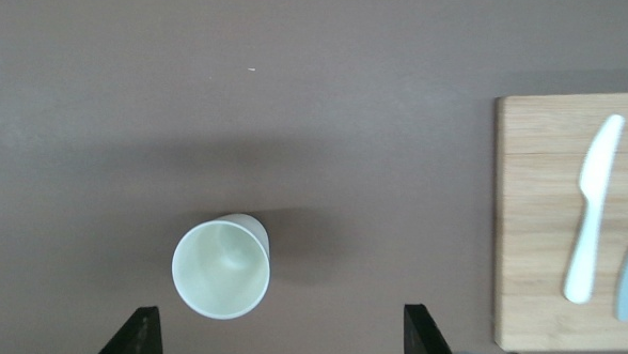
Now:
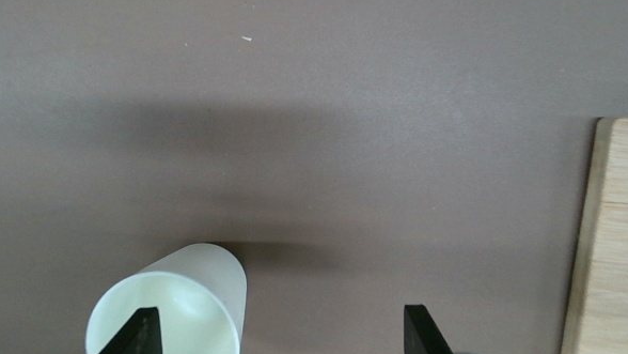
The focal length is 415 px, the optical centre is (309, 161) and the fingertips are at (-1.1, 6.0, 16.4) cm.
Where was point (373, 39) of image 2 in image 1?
[337, 60]
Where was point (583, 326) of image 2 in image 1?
[504, 242]
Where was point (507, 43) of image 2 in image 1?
[429, 53]
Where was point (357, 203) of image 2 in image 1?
[340, 175]
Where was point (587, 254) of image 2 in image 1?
[501, 191]
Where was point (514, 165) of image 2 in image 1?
[444, 136]
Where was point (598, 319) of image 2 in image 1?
[514, 236]
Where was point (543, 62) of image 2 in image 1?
[455, 63]
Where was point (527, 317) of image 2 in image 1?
[468, 243]
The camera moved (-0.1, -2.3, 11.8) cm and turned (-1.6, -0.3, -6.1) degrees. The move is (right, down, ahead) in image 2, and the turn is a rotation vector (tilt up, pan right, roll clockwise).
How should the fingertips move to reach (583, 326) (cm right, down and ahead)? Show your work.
Same point in image 1: (504, 242)
Lens distortion: small
Without the rotation = (504, 242) rotated by (1.6, 0.3, 6.1) degrees = (496, 250)
Disparity in x = 496 - 583 = -87 px
Pixels from centre = 496 - 309 = 187 px
Depth = (focal length · move right - pixels from centre · move ahead) / disparity = (415 · (-0.1) - 187 · 11.8) / (-87) = (-41.5 - 2206.6) / (-87) = -2248.1 / (-87) = 25.8 cm
Right of the camera ≈ 17.3 cm
Down from the camera ≈ 10.5 cm
Offset = (right, down, depth) - fingertips = (17.3, 10.5, 25.8) - (-1.1, 6.0, 16.4) = (18.4, 4.5, 9.4) cm
If I closed now, would that point be between the fingertips? no
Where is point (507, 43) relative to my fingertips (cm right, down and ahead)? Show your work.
Same point in image 1: (429, 53)
Lens distortion: small
Without the rotation = (429, 53) rotated by (1.6, 0.3, 6.1) degrees = (444, 54)
Disparity in x = 444 - 507 = -63 px
Pixels from centre = 444 - 309 = 135 px
Depth = (focal length · move right - pixels from centre · move ahead) / disparity = (415 · (-0.1) - 135 · 11.8) / (-63) = (-41.5 - 1593) / (-63) = -1634.5 / (-63) = 25.9 cm
Right of the camera = (x - centre x) · depth / focal length = (507 - 309) · 25.9 / 415 = 12.4 cm
Down from the camera = (y - centre y) · depth / focal length = (43 - 161) · 25.9 / 415 = -7.4 cm
Offset = (right, down, depth) - fingertips = (12.4, -7.4, 25.9) - (-1.1, 6.0, 16.4) = (13.5, -13.4, 9.5) cm
If I closed now, would that point be between the fingertips? no
